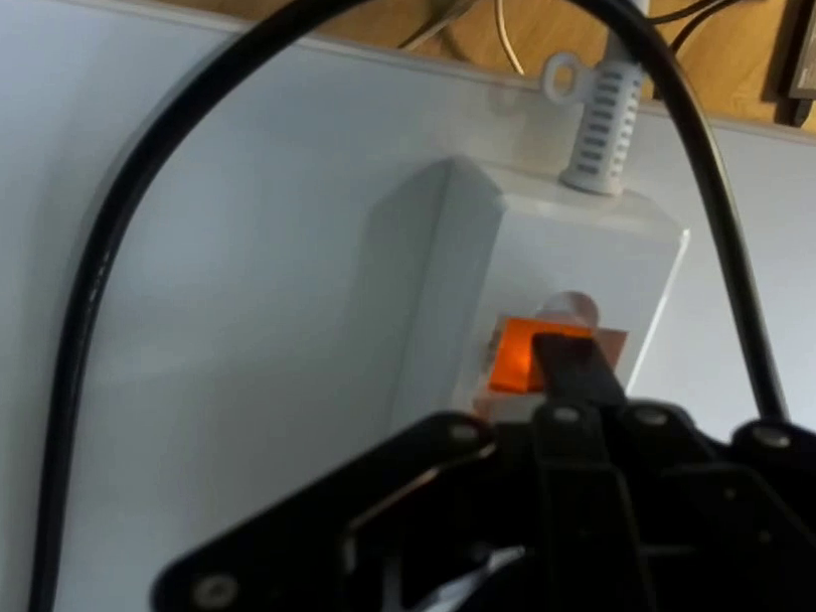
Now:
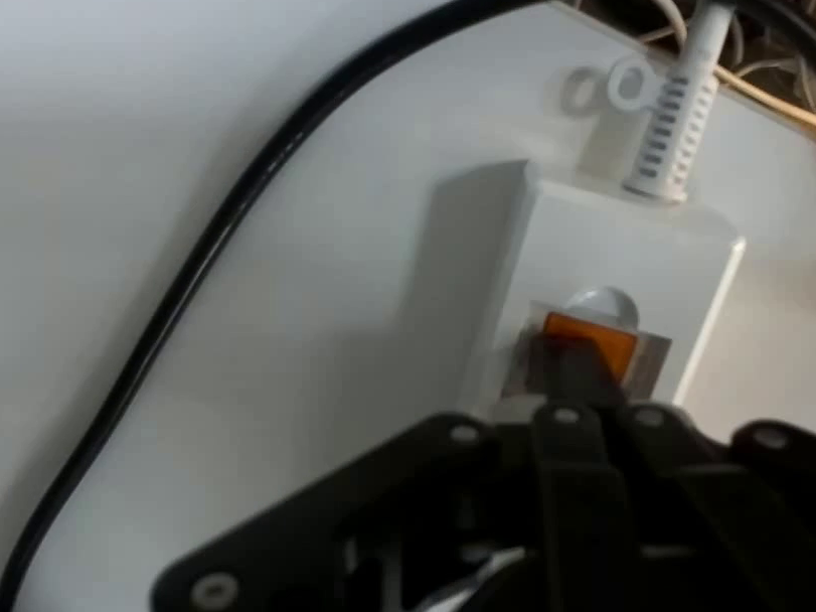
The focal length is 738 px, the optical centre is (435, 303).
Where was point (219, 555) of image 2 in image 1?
on the gripper
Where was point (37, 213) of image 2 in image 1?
out of view
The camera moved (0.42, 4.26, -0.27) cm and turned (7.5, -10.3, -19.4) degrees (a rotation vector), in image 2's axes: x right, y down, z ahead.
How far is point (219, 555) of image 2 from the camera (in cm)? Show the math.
Match in image 1: it moves with the camera, so can't triangulate
Depth ≈ 9.1 cm
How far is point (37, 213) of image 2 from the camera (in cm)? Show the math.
Match in image 1: out of view, so can't triangulate
Depth ≈ 21.7 cm
